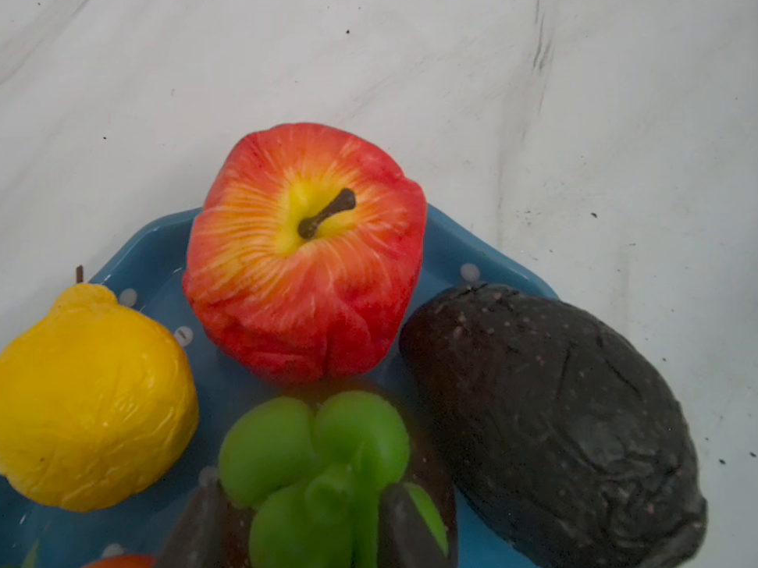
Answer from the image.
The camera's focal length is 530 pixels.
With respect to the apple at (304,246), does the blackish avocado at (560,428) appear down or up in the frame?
down
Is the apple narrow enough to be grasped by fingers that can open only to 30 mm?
no
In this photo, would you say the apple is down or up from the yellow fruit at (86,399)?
up
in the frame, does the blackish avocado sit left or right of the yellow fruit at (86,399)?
right
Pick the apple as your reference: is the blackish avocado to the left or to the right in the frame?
right
